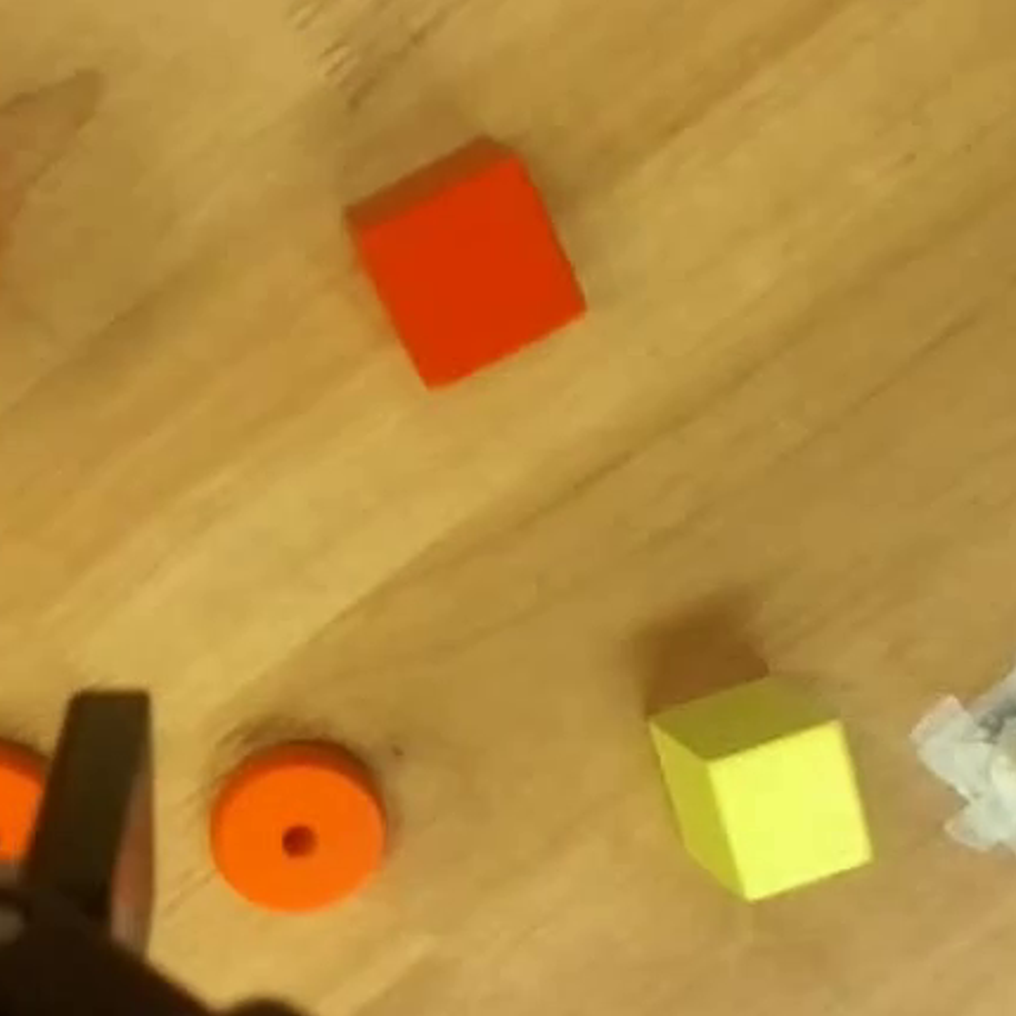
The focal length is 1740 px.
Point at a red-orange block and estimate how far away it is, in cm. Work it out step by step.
Location: (455, 235)
Edges: (422, 172), (512, 352)
Size in pixels = sqrt((512 - 422)**2 + (352 - 172)**2) = 201 px
Real size ~ 3.6 cm
Depth = focal length * real size / size in pixels = 1740 * 3.6 / 201 = 31.2 cm
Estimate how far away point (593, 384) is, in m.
0.347
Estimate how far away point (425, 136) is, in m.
0.328
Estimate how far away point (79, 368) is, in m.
0.338
